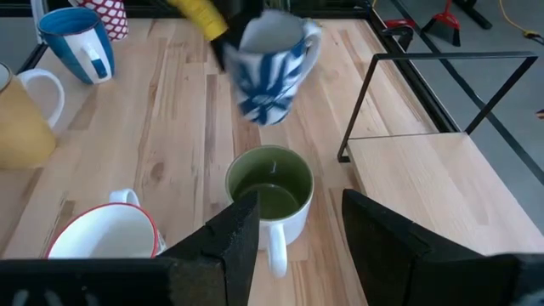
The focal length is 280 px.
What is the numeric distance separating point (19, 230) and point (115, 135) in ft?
0.546

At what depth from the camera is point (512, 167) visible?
65.68 inches

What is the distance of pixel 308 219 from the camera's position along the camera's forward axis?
0.366m

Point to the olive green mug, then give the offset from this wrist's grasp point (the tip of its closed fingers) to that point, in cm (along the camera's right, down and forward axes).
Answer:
(271, 195), offset (-1.8, 3.7, 26.7)

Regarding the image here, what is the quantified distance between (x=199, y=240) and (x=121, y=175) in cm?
37.7

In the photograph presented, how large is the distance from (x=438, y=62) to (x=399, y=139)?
88.93 inches

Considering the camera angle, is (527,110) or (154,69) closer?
(154,69)

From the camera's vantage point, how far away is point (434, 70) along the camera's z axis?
2.160 meters

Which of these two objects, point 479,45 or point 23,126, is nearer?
point 23,126

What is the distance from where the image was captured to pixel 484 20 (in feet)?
8.655

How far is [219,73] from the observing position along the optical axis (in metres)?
0.540

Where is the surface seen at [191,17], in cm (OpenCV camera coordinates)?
(-7.6, -12.3, 24.5)

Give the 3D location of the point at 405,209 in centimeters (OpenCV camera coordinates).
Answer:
(15.8, 6.8, 33.6)

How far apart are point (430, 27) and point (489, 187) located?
2626 mm

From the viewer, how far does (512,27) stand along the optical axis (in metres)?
2.676

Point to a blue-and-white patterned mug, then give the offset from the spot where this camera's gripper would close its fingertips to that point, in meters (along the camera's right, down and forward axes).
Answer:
[271,69], offset (-0.015, -0.100, 0.154)

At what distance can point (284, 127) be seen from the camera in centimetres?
46.4

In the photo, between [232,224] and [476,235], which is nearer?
[232,224]

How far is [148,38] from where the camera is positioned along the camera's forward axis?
593 mm
